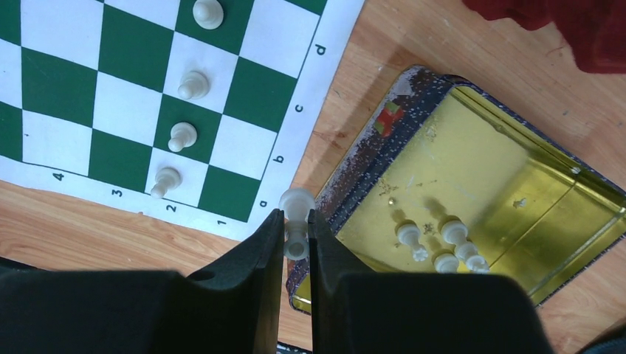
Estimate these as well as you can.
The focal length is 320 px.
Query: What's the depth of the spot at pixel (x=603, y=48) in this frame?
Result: 11.6 cm.
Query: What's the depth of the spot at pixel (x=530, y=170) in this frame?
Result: 23.3 cm.
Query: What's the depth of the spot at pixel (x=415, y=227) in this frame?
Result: 24.5 cm.
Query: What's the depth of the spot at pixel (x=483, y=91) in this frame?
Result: 15.1 cm.
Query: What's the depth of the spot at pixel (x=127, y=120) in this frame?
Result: 19.7 cm.
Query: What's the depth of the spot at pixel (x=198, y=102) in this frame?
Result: 19.5 cm.
